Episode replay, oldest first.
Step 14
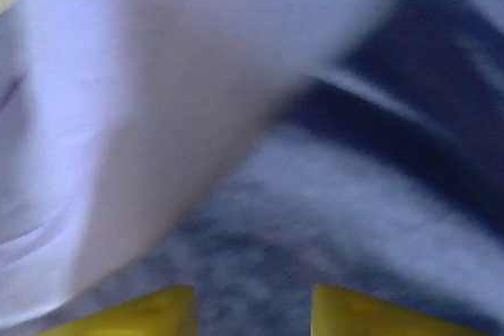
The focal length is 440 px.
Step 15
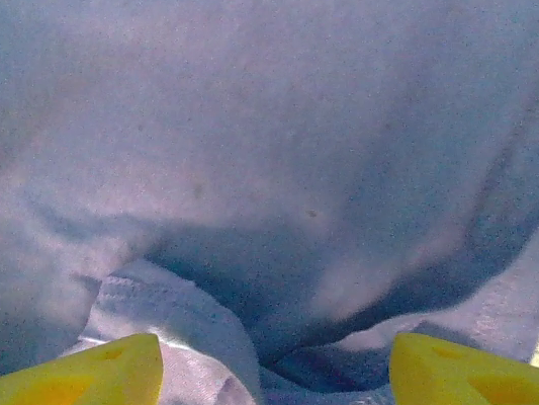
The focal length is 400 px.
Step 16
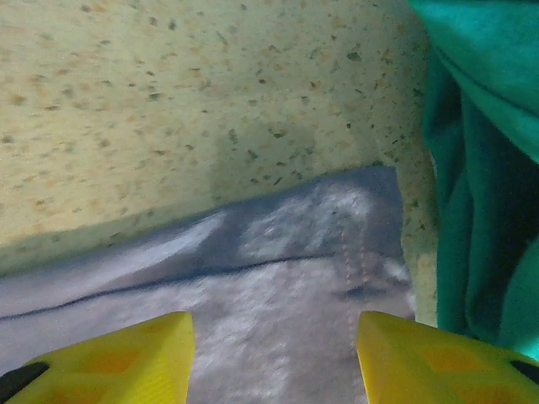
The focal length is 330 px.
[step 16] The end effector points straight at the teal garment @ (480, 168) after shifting 5 cm right and 4 cm up.
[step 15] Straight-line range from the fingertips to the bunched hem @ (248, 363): 3 cm.
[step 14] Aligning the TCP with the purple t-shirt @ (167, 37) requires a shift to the left.
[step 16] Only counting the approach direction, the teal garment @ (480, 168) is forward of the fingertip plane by 1 cm.
